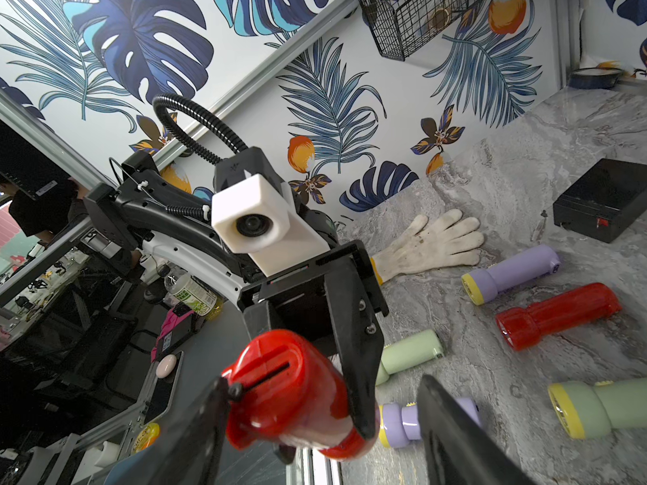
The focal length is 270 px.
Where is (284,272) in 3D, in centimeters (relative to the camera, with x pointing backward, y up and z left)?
(-18.9, -1.9, 2.7)

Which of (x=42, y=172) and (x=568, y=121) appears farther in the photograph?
(x=42, y=172)

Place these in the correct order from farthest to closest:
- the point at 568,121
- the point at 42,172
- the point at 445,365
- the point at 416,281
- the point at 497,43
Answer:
the point at 42,172 → the point at 497,43 → the point at 568,121 → the point at 416,281 → the point at 445,365

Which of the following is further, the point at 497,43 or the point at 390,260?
the point at 497,43

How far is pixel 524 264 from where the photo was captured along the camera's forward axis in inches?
15.17

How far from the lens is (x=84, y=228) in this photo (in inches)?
25.78

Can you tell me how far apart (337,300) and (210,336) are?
0.682 m

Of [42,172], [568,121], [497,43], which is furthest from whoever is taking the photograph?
[42,172]

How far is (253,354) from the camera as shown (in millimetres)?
101

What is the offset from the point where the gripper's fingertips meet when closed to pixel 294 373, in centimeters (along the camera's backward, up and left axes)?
(0.0, 0.6, 1.1)

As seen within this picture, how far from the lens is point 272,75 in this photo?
55.4cm

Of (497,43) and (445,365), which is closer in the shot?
(445,365)

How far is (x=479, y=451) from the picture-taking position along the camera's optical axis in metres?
0.063

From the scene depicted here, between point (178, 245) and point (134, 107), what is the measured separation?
14.84 inches

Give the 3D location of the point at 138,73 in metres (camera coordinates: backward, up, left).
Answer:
(-0.545, 0.320, 0.374)

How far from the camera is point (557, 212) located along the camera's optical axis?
41.0cm

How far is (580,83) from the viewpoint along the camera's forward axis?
58.3cm

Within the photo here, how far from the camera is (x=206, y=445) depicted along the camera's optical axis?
78 millimetres

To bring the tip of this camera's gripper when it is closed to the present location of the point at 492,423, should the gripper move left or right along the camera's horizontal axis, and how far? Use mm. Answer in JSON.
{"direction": "right", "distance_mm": 199}

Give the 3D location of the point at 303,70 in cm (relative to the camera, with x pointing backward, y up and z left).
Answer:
(-58.9, 35.1, 4.3)

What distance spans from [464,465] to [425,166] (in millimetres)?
762

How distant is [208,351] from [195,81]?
0.587 m

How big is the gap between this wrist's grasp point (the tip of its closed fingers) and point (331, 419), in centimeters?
2.3

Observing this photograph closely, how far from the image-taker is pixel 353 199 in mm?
782

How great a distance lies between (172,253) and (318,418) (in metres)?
0.376

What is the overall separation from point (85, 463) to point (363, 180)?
94.7 cm

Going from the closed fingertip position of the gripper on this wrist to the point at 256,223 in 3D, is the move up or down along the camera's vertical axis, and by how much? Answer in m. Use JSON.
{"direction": "up", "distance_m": 0.059}
